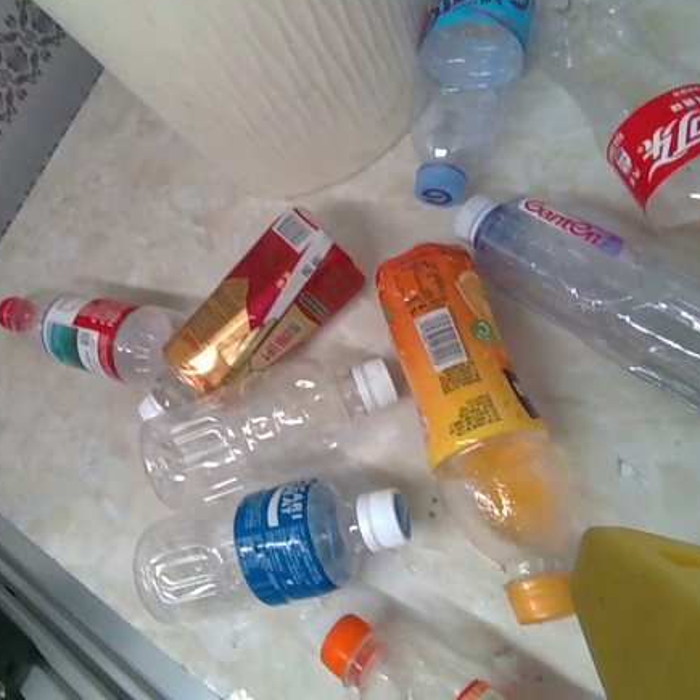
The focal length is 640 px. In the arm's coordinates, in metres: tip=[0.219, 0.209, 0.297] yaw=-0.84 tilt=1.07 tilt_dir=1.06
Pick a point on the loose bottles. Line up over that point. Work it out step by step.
Loose bottles: at (292, 539)
Where the gripper would land: (556, 648)
Offset right in the picture: about -0.111 m
Offset up in the picture: about 0.053 m
Picture right, in the arm's axes = (cos(yaw), sin(yaw)) = (cos(-0.84), sin(-0.84)) = (0.667, -0.745)
Picture up, in the arm's axes = (-sin(yaw), cos(yaw)) = (0.745, 0.667)
Move = offset right * picture right + offset up * picture up = -0.111 * (0.667, -0.745) + 0.053 * (0.745, 0.667) = (-0.035, 0.118) m
New position = tip + move = (0.219, 0.209) + (-0.035, 0.118) = (0.184, 0.327) m
Length of the move = sqrt((-0.035)^2 + 0.118^2) = 0.123 m
Already lined up (within 0.02 m)? 0.123 >= 0.02, so no
